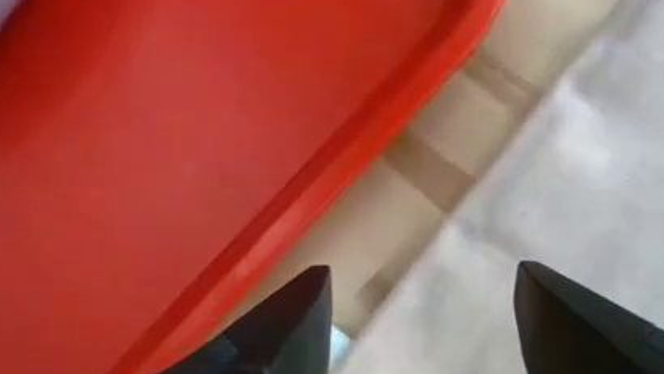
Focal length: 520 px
The distance from the camera to the point at [144, 237] is 8.2 in.
In this image, the depth of the point at [482, 263] is roughly 6.8 in.
The vector from the point at [62, 371] to the point at [115, 270] has a length of 1.7 in.
The camera sees the point at [581, 157] at a depth of 6.8 in.
The point at [448, 116] and the point at [581, 157] are 1.9 in apart.
From the lens, the point at [448, 116] is about 7.6 in away.
When the point at [348, 350] and the point at [62, 371] are compared by distance to the camera, the closer is the point at [348, 350].
Relative to the camera, the point at [115, 270] sits at a depth of 8.2 in.
